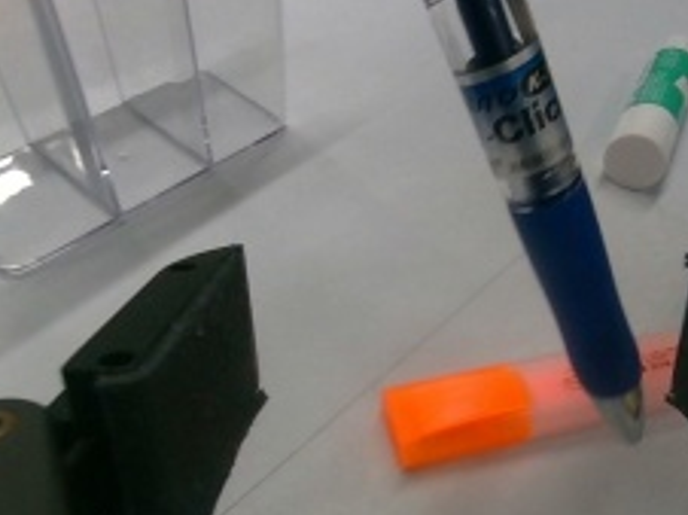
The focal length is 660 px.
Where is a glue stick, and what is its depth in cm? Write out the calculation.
Position in the image: (640, 150)
Edges: (632, 103), (681, 121)
Size in the image = √((681 − 632)² + (121 − 103)²) = 52 px
Actual size ≈ 2.2 cm
Distance from the camera = focal length × actual size / size in the image = 660 × 2.2 / 52 = 27.9 cm
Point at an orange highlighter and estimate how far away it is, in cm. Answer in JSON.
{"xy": [479, 409], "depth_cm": 19.0}
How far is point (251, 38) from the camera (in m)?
0.23
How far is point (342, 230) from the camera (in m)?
0.25
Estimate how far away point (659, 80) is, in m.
0.29
